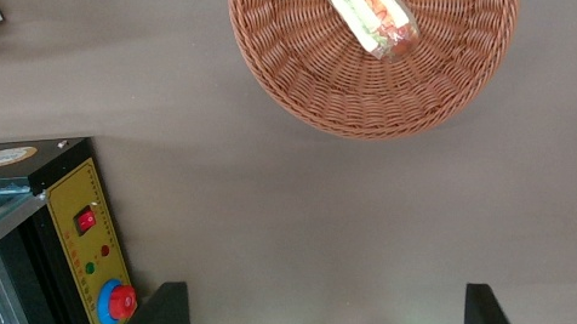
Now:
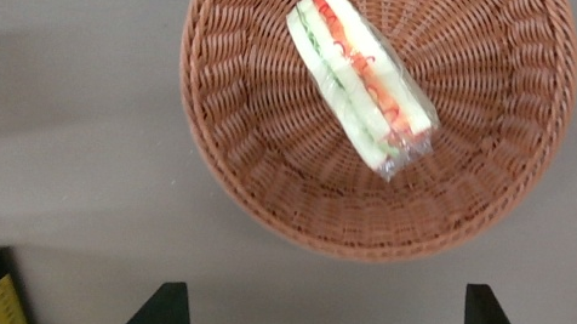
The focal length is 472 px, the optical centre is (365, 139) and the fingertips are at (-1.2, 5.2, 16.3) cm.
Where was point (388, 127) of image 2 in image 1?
[380, 23]
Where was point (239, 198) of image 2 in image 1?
[270, 89]
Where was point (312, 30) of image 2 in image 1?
out of view
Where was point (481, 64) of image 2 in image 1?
out of view
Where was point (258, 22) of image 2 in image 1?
out of view
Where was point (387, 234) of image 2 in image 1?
[380, 120]
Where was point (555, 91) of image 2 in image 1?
[504, 8]
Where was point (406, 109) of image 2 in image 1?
[392, 11]
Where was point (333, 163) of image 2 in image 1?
[340, 67]
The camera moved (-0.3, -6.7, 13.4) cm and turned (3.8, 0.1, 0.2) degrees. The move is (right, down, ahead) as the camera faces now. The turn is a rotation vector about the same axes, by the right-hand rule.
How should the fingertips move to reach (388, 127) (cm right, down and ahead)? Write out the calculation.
Same point in image 1: (380, 23)
Lens distortion: small
Corrected for the turn = (380, 23) rotated by (-3.8, -0.1, -0.2) degrees = (379, 56)
Parallax in y = 56 − 127 = -71 px
Pixels from centre = 56 − 139 = -83 px
Depth = (focal length × move down − pixels from centre × move ahead) ÷ parallax = (472 × (-6.7) − (-83) × 13.4) ÷ (-71) = (-3162.4 − (-1112.2)) ÷ (-71) = -2050.2 ÷ (-71) = 28.9 cm
Right of the camera = (x − centre x) × depth ÷ focal length = (388 − 365) × 28.9 ÷ 472 = 1.4 cm
Down from the camera = (y − centre y) × depth ÷ focal length = (127 − 139) × 28.9 ÷ 472 = -0.7 cm
Offset = (right, down, depth) − fingertips = (1.4, -0.7, 28.9) − (-1.2, 5.2, 16.3) = (2.6, -5.9, 12.6) cm
Between the fingers? no
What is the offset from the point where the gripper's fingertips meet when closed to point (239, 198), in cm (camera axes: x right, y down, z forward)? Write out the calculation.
Same point in image 1: (270, 89)
Lens distortion: small
Corrected for the turn = (270, 89) rotated by (-3.8, -0.1, -0.2) degrees = (269, 121)
Parallax in y = 121 − 198 = -77 px
Pixels from centre = 121 − 139 = -18 px
Depth = (focal length × move down − pixels from centre × move ahead) ÷ parallax = (472 × (-6.7) − (-18) × 13.4) ÷ (-77) = (-3162.4 − (-241.2)) ÷ (-77) = -2921.2 ÷ (-77) = 37.9 cm
Right of the camera = (x − centre x) × depth ÷ focal length = (239 − 365) × 37.9 ÷ 472 = -10.1 cm
Down from the camera = (y − centre y) × depth ÷ focal length = (198 − 139) × 37.9 ÷ 472 = 4.7 cm
Offset = (right, down, depth) − fingertips = (-10.1, 4.7, 37.9) − (-1.2, 5.2, 16.3) = (-8.9, -0.5, 21.6) cm
Between the fingers? no
